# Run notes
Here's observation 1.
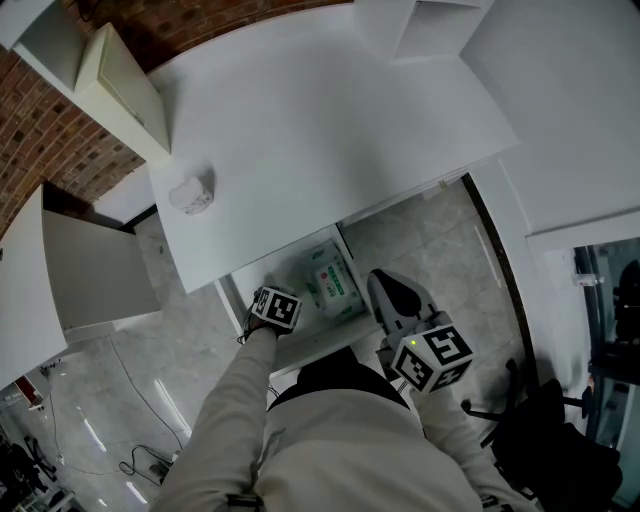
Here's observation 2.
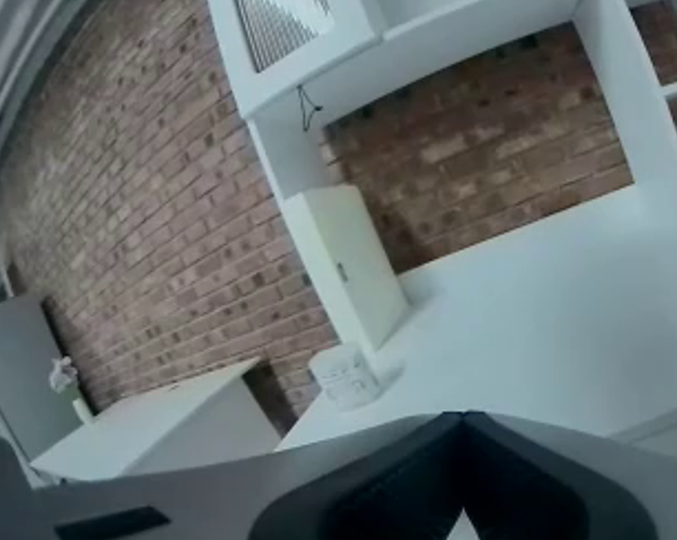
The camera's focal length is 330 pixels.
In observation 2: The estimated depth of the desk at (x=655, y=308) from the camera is 10.0 inches.
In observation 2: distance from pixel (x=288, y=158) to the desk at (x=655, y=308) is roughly 27.7 inches
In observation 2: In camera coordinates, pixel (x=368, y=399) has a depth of 17.4 inches.
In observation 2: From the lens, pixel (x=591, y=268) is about 17.2 inches away.
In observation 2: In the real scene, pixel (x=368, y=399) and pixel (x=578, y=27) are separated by 32.5 inches, point to point.
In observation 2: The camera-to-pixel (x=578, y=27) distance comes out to 18.8 inches.
